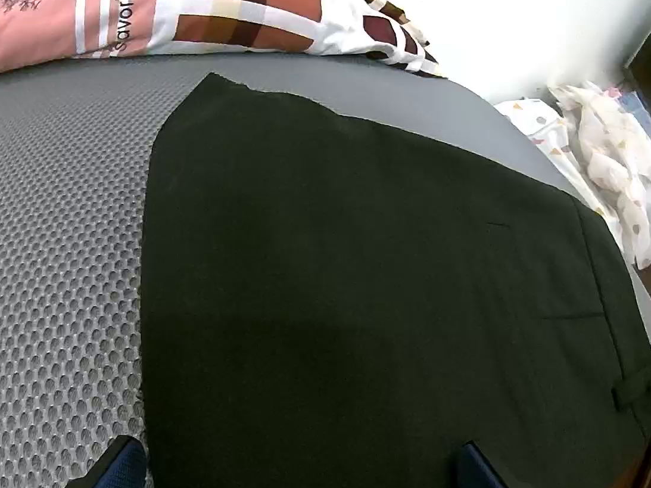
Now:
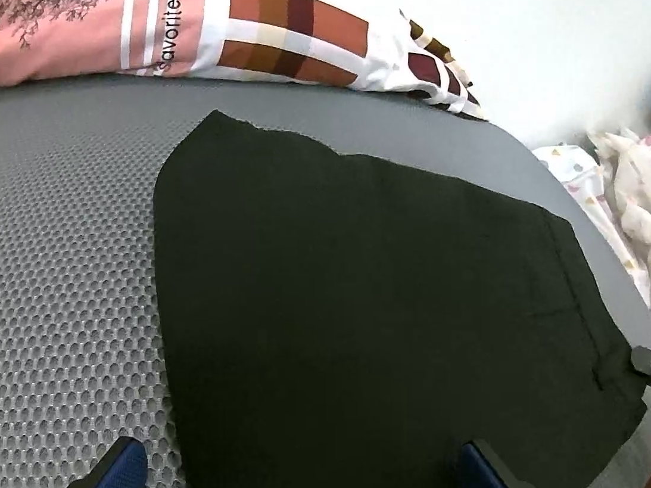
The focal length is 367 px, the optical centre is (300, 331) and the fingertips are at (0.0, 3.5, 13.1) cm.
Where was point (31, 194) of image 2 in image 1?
[0, 184]
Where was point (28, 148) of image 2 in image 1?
out of view
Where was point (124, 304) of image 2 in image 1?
[103, 289]
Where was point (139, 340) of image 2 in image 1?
[121, 326]
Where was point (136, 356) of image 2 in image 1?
[120, 342]
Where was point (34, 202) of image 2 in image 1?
[4, 191]
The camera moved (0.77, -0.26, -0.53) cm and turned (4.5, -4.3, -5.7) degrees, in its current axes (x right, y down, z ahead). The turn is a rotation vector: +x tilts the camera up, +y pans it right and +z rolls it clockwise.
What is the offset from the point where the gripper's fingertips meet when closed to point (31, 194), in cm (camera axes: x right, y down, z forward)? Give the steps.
In image 1: (0, 184)
Lens distortion: too large to triangulate
Estimated depth ≈ 16.7 cm
Right of the camera ≈ -16.3 cm
Down from the camera ≈ -8.3 cm
Offset = (right, down, depth) − fingertips = (-16.3, -8.3, 16.7) − (0.0, 3.5, 13.1) = (-16.3, -11.8, 3.6) cm
Between the fingers? no
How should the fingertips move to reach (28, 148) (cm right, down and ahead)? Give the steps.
In image 1: out of view, so can't triangulate
Estimated depth ≈ 18.8 cm
Right of the camera ≈ -19.9 cm
Down from the camera ≈ -13.4 cm
Offset = (right, down, depth) − fingertips = (-19.9, -13.4, 18.8) − (0.0, 3.5, 13.1) = (-19.9, -16.9, 5.7) cm
Between the fingers? no
